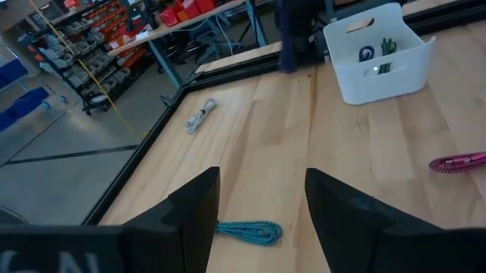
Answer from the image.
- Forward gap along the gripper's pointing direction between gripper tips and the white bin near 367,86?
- 12.1 inches.
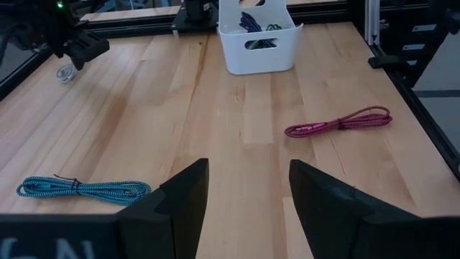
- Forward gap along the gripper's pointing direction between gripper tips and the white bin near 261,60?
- 13.2 inches.
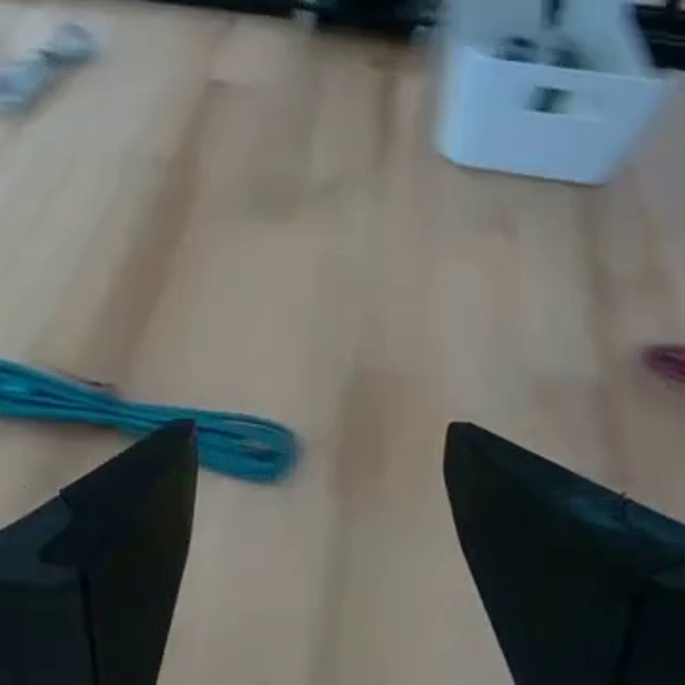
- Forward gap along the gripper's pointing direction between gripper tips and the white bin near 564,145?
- 13.0 inches.
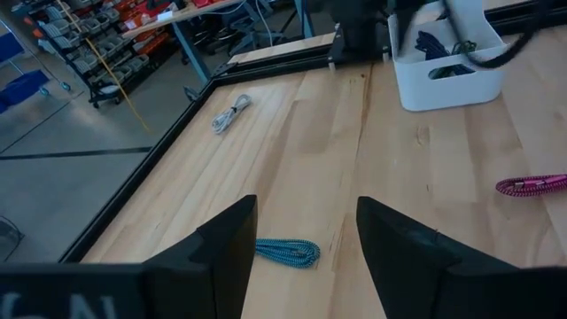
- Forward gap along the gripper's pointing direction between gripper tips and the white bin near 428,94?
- 12.2 inches.
